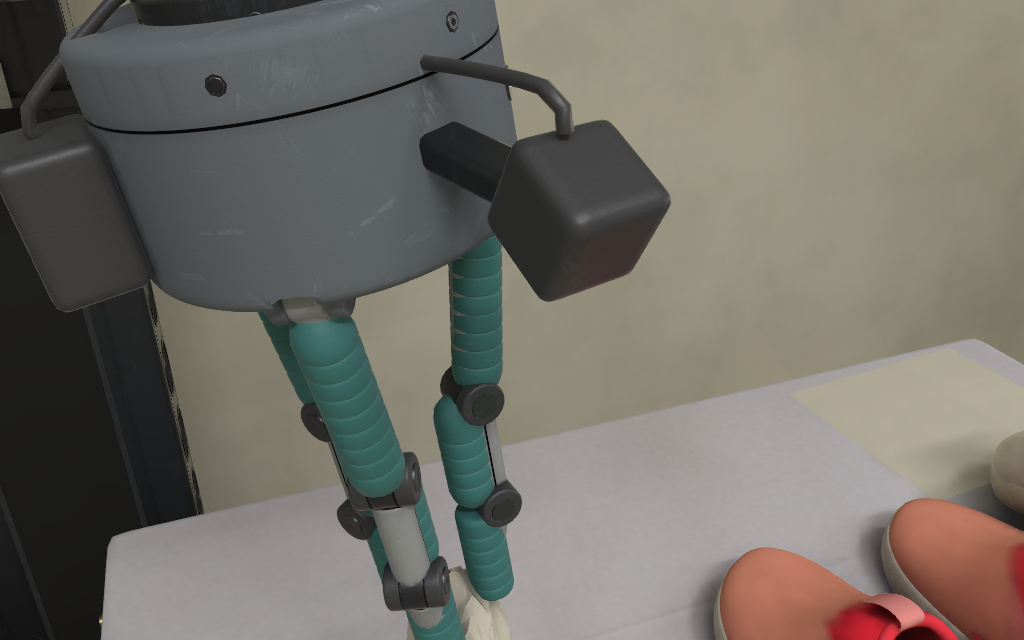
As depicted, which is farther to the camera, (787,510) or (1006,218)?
(1006,218)

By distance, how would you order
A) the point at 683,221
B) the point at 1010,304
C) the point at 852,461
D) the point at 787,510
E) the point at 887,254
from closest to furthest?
1. the point at 787,510
2. the point at 852,461
3. the point at 683,221
4. the point at 887,254
5. the point at 1010,304

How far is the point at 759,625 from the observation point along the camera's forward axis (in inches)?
17.60

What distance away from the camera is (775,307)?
5.340ft

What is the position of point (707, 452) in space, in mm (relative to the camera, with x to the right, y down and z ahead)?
(141, 96, 648)

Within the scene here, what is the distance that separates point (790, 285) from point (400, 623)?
1265 millimetres

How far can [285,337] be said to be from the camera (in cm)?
27.0

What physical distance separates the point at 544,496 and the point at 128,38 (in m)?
0.47

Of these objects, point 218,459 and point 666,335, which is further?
point 666,335

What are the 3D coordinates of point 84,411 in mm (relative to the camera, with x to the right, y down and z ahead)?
(-431, 92, 905)

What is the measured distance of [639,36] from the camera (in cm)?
131.7

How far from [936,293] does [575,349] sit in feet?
2.51

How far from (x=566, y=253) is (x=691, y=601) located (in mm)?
410

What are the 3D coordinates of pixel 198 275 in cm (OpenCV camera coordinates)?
(-6.9, -1.0, 19.8)

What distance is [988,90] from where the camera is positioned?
1.58m

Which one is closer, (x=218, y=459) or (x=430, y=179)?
(x=430, y=179)

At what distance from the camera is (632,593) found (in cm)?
52.6

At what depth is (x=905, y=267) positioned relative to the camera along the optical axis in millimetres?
1695

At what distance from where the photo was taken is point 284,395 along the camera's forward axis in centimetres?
136.9

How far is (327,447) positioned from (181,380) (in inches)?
10.02

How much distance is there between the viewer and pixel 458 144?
18.5 cm

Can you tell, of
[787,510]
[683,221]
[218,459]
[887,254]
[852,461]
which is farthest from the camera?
[887,254]

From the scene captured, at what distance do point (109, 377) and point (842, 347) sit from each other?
1329 millimetres
